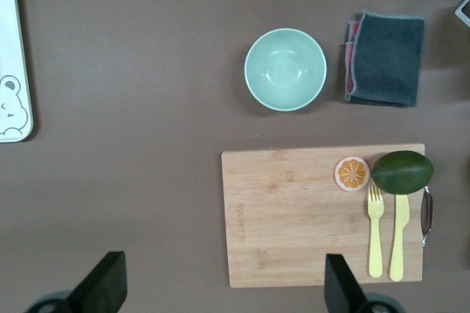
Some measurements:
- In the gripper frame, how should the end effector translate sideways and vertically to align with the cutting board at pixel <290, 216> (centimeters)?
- right 8.0 centimeters / down 11.7 centimeters
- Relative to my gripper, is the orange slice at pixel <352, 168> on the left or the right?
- right
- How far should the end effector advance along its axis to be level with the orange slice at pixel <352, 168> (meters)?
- 0.384 meters
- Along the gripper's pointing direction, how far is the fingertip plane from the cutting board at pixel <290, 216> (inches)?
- 15.5 inches
